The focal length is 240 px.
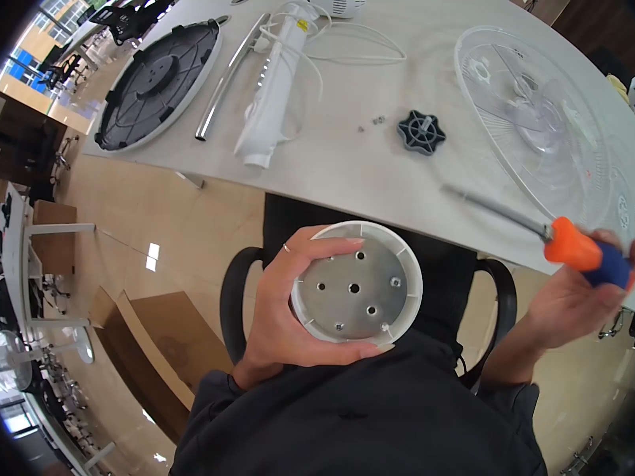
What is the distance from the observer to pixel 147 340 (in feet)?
2.114

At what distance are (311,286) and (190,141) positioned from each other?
0.380m

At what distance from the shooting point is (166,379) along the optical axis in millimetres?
634

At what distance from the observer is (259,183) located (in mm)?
365

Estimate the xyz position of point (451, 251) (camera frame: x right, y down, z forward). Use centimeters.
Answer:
(26.4, 2.6, 42.9)

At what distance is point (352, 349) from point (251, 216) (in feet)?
3.647

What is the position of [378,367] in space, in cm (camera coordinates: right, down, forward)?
(8.2, 18.0, 29.6)

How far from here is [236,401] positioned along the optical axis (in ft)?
0.754

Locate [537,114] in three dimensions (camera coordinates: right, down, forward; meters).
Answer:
(0.397, -0.231, 0.262)

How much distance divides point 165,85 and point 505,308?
90.7cm

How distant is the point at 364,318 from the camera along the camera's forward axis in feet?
0.598

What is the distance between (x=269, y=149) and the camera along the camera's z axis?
32.6cm

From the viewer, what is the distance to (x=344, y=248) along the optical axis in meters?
0.180

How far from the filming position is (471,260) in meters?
0.461

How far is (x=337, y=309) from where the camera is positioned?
0.189 meters

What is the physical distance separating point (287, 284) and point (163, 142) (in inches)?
17.64

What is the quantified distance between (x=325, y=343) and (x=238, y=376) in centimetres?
21.6
